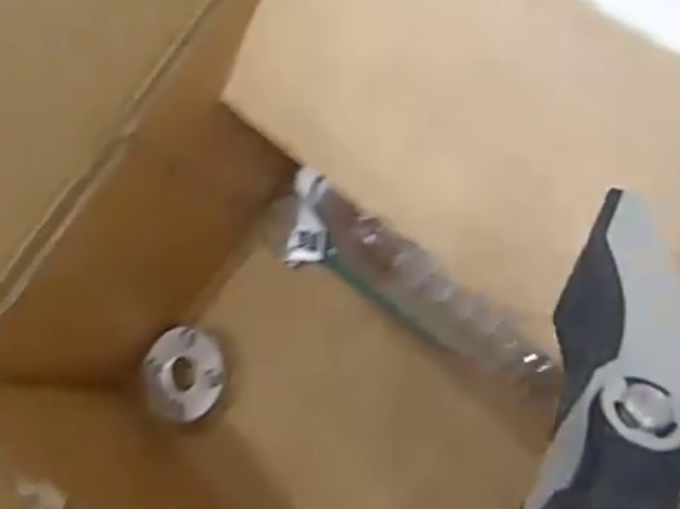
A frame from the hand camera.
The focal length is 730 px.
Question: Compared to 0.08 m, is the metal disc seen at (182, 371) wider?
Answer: no

